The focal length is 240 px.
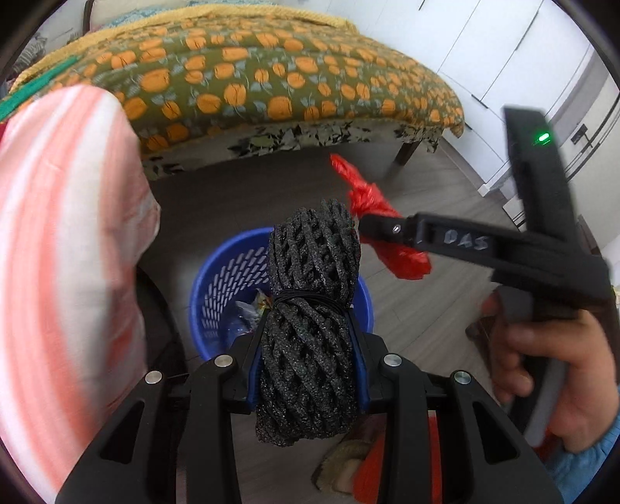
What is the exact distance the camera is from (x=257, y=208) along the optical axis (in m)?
0.691

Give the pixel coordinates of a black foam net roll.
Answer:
(310, 325)

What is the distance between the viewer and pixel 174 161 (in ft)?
1.467

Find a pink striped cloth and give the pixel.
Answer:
[57,240]

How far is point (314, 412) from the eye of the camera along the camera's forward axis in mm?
72

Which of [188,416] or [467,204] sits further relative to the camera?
[467,204]

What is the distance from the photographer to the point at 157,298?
1.569 feet

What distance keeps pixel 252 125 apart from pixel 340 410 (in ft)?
1.482

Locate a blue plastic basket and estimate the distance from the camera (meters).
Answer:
(217, 287), 0.361 meters

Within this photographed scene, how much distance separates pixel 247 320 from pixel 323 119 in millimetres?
461

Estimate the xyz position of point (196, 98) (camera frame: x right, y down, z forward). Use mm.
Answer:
(-186, -267, 294)

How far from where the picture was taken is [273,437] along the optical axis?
7.6 centimetres

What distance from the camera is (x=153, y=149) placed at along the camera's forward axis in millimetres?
319

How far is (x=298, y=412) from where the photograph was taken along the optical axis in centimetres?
6.9

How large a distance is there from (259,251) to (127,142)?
28.4cm

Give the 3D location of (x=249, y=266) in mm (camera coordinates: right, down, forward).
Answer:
(-105, 11, 412)

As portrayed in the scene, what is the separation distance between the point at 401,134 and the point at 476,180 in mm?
920

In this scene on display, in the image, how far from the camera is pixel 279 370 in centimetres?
7.8

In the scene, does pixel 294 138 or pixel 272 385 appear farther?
pixel 294 138

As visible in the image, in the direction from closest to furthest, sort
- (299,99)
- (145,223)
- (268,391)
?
(268,391)
(145,223)
(299,99)
